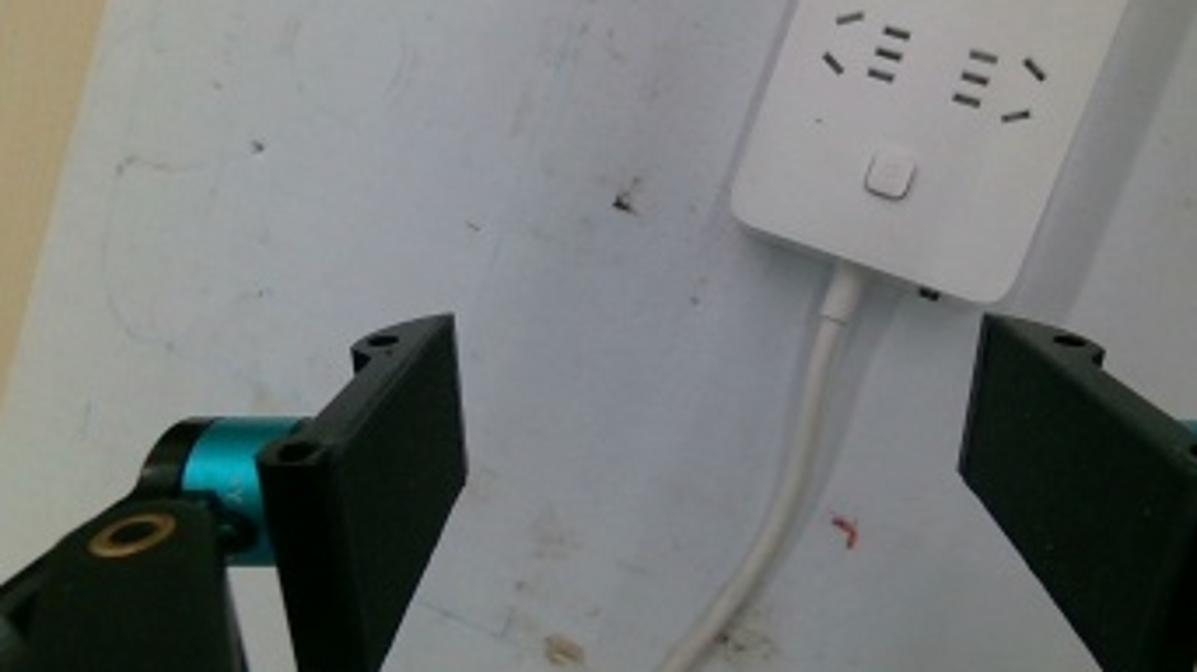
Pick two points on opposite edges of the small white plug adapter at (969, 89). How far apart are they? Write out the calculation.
Real size ≈ 8.6 cm
Edge pixels: (789, 24), (1075, 128)
Apparent size = √((1075 − 789)² + (128 − 24)²) = 304 px
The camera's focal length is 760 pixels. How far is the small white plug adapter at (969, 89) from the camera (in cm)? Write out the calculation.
Distance = focal length × real size / apparent size = 760 × 8.6 / 304 = 21.5 cm
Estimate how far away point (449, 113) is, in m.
0.283
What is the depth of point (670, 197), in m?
0.265
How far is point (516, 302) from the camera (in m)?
0.279
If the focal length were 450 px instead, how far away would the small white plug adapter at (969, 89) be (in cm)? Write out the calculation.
Distance = focal length × real size / apparent size = 450 × 8.6 / 304 = 12.7 cm
